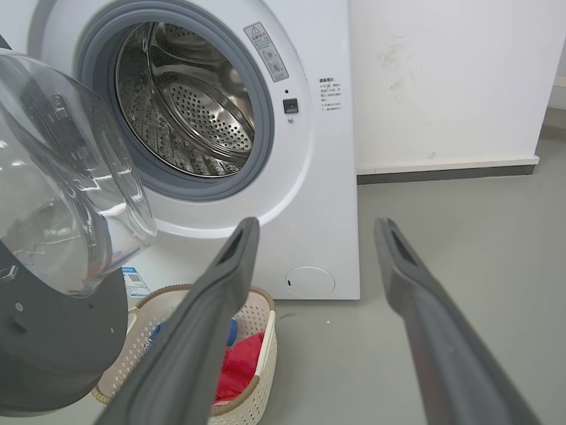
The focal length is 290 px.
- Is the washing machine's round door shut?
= No, it is swung open.
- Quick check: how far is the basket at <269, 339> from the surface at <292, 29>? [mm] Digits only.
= 464
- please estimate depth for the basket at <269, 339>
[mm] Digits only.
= 484
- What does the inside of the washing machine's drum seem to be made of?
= It seems to be made of shiny metal with small holes in it.
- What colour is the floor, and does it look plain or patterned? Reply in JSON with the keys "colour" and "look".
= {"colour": "grey", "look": "plain"}
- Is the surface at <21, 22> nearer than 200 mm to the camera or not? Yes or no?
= no
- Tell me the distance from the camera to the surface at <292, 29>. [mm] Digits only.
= 383
